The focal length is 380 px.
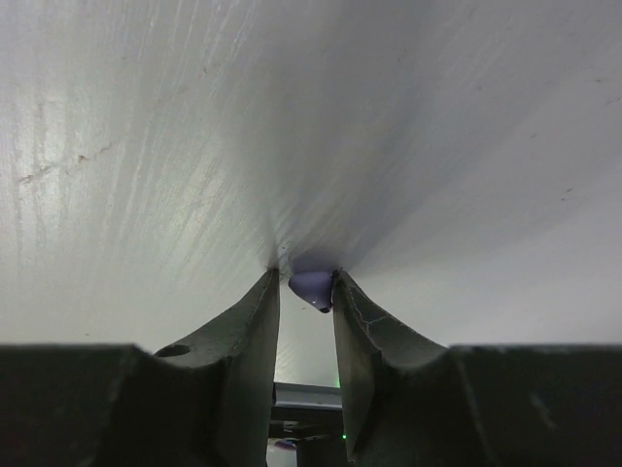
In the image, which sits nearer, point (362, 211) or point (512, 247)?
point (362, 211)

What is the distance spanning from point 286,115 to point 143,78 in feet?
0.106

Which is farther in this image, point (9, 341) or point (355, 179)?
point (9, 341)

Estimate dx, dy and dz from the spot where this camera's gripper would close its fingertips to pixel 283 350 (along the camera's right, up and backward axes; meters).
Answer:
(-0.014, -0.049, -0.065)

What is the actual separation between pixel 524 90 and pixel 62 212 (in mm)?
130

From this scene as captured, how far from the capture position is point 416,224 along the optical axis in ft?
0.423

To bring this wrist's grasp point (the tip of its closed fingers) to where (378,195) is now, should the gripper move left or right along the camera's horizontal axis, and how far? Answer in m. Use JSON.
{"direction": "right", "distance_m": 0.022}

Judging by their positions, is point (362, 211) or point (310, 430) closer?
point (362, 211)

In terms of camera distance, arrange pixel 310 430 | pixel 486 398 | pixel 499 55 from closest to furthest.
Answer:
pixel 486 398, pixel 499 55, pixel 310 430

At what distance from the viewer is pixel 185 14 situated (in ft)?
0.235

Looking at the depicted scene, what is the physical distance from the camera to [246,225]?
0.123 meters

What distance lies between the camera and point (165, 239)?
0.126 meters

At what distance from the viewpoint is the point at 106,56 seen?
77 millimetres

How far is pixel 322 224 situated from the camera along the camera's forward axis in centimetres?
12.5

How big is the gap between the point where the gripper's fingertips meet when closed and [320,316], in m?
0.039

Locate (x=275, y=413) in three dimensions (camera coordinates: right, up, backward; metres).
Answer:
(-0.028, -0.143, -0.301)

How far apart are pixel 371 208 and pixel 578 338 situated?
199 millimetres

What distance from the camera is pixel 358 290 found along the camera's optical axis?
11.6cm

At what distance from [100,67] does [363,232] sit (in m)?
0.088

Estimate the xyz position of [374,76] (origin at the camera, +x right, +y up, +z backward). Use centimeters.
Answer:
(1.4, 3.5, -8.5)

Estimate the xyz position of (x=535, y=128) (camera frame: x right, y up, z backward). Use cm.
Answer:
(5.9, 2.8, -10.0)

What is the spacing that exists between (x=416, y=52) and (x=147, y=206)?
84mm

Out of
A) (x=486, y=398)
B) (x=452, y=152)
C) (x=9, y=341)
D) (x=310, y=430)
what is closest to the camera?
(x=486, y=398)

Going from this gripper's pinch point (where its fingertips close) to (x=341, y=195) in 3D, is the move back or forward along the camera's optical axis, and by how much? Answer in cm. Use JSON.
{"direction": "back", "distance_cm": 3.5}

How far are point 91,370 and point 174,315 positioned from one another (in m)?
0.146

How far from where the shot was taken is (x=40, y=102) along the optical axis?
84mm

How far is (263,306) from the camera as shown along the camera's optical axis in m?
0.103
